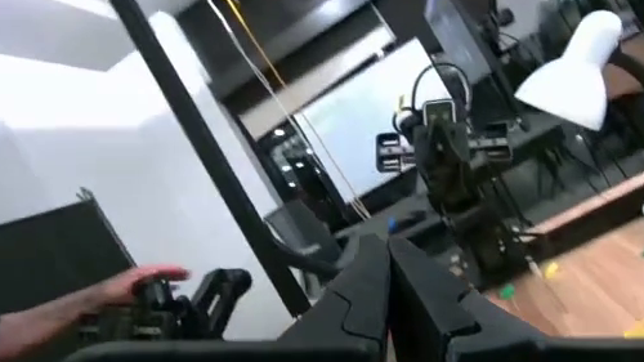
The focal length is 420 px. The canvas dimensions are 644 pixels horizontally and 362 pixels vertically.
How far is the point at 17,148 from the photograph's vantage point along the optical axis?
7.910 ft

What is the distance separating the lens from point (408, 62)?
126.70 inches

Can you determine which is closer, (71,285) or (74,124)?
(71,285)

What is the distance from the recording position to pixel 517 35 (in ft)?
9.68

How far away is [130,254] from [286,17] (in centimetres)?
223.6

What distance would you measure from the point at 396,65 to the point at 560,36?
1340mm

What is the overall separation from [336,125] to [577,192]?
203.9 centimetres

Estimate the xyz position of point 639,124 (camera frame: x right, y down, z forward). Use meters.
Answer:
(1.824, -0.326, 2.251)

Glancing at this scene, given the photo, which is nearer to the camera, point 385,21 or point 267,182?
point 385,21

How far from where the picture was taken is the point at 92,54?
3195 millimetres

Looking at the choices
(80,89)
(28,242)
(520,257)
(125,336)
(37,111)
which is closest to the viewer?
(520,257)

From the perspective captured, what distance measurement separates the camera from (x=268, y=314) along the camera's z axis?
3688 millimetres

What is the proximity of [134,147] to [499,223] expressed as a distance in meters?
2.95

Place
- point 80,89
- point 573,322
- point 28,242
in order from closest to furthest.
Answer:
1. point 573,322
2. point 28,242
3. point 80,89

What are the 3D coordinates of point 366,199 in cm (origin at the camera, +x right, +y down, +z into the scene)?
(36.3, 14.4, 333.5)

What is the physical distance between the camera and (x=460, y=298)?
6.9 cm

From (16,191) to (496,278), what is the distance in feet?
8.39

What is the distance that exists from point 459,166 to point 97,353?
564 millimetres

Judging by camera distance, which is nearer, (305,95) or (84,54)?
(84,54)

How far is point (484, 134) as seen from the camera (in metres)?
0.57

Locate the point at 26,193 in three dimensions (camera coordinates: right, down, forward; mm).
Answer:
(-1602, 70, 2373)

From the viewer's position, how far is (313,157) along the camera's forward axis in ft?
11.38

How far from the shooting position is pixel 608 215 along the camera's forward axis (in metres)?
0.66
